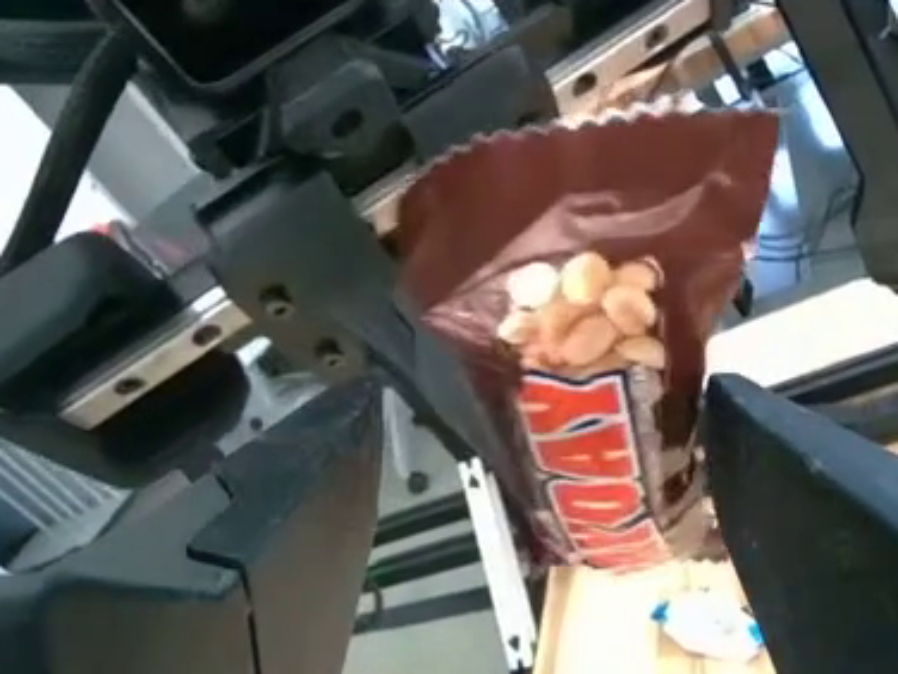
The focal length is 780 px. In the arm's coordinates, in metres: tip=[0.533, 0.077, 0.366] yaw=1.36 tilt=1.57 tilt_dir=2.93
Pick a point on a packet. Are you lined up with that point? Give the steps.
Packet: pixel (579, 225)
Going straight down, the gripper lands at: (600, 468)
Error right in the picture ≈ 0.017 m, after correcting for the viewing angle (in raw pixels, the point is left of the landing spot)
Error up in the picture ≈ -0.011 m, after correcting for the viewing angle (in raw pixels, the point is above the landing spot)
Picture right, in the arm's axes = (cos(yaw), sin(yaw)) = (cos(1.36), sin(1.36)) = (0.209, 0.978)
Picture up, in the arm's axes = (-sin(yaw), cos(yaw)) = (-0.978, 0.209)
Move = error right · picture right + error up · picture up = 0.017 · (0.209, 0.978) + (-0.011) · (-0.978, 0.209) = (0.014, 0.014) m
New position = tip + move = (0.533, 0.077) + (0.014, 0.014) = (0.547, 0.091) m
Length of the move = √(0.014² + 0.014²) = 0.01980 m
Lined up (within 0.02 m)? 0.01980 < 0.02, so yes
